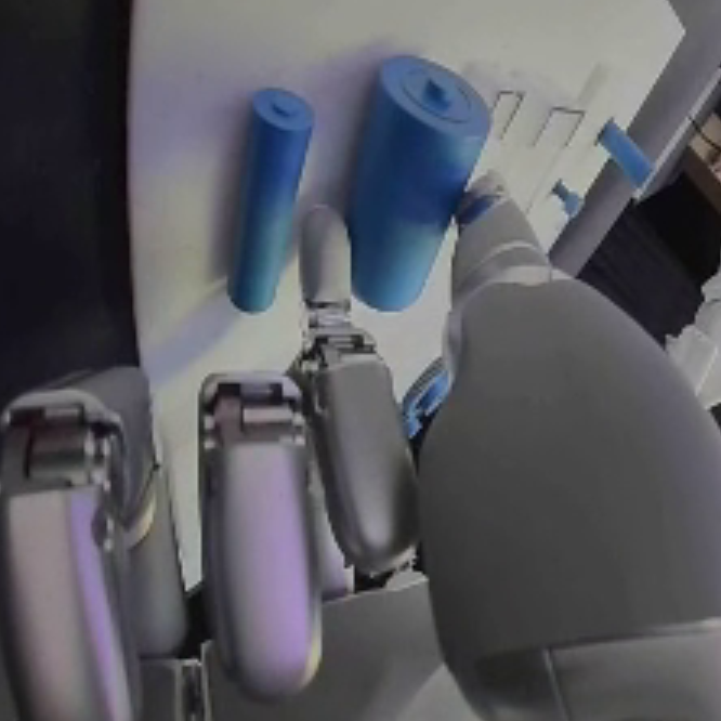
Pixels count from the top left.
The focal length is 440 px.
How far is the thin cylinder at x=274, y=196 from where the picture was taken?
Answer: Judging by eye, the thin cylinder at x=274, y=196 is 9.7 cm from the camera.
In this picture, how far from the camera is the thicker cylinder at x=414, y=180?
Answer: The estimated depth of the thicker cylinder at x=414, y=180 from the camera is 10.7 cm.
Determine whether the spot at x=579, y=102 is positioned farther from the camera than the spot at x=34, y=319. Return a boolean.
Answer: True
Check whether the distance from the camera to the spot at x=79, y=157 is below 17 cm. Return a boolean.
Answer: True
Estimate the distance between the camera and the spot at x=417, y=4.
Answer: In this image, the depth of the spot at x=417, y=4 is roughly 9.9 cm.
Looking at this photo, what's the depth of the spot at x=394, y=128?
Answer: Looking through the camera, the spot at x=394, y=128 is about 10.1 cm away.
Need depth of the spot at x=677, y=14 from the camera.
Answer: The camera is separated from the spot at x=677, y=14 by 21.5 cm.
